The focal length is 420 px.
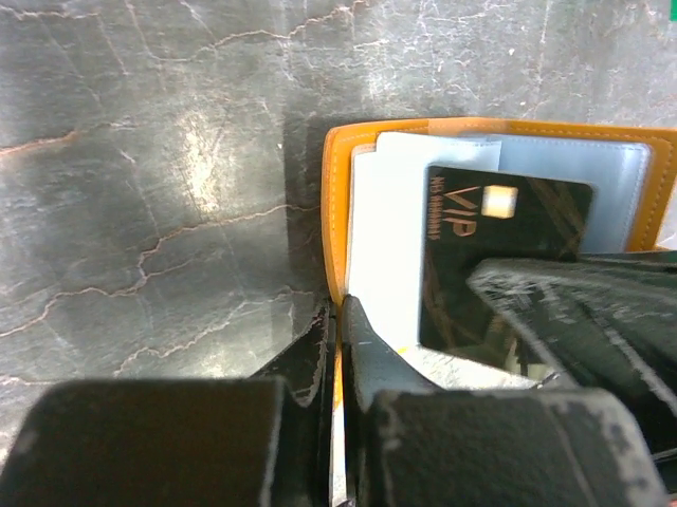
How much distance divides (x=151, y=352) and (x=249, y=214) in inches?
2.02

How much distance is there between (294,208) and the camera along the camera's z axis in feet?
0.456

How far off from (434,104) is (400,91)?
1.9 cm

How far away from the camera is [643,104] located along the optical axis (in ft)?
0.882

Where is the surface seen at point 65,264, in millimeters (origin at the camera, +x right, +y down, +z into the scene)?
(-71, 3, 104)

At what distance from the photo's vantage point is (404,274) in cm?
16.0

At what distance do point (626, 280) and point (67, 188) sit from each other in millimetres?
158

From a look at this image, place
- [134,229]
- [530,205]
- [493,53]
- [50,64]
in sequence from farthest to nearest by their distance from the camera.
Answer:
1. [493,53]
2. [530,205]
3. [134,229]
4. [50,64]

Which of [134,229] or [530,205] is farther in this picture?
[530,205]

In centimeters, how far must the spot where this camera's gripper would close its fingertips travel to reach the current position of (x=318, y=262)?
1.9

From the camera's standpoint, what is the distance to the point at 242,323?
0.464ft

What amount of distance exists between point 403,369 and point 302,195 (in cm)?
7.4

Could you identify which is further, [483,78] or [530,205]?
[483,78]

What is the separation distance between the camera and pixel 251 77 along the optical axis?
117mm

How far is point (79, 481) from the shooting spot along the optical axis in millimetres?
29

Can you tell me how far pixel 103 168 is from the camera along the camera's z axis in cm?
10.3

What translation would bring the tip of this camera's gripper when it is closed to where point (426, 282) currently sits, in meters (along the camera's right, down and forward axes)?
(0.035, -0.008, 0.017)

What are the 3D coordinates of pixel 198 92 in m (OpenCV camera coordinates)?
(-0.039, -0.043, 0.110)

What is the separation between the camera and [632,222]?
5.83 inches

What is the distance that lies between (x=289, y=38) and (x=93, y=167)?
6.4 cm

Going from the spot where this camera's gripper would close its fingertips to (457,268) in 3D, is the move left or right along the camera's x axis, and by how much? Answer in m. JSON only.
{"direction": "right", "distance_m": 0.045}

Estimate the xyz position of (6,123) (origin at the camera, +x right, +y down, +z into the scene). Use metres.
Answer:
(-0.074, -0.029, 0.089)

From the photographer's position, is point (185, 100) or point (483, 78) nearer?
point (185, 100)

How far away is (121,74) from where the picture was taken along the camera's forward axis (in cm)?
9.9

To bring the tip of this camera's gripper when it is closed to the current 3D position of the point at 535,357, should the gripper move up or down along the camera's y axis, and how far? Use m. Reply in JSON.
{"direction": "down", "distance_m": 0.019}

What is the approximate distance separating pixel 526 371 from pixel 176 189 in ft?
0.463

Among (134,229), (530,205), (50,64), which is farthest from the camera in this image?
(530,205)
